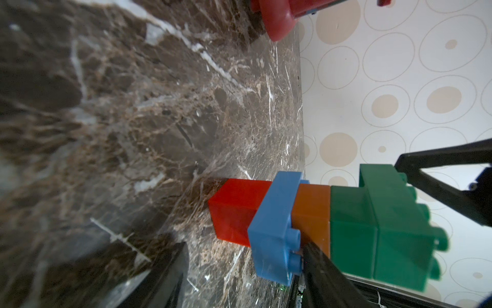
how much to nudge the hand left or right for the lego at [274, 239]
right 0.015 m
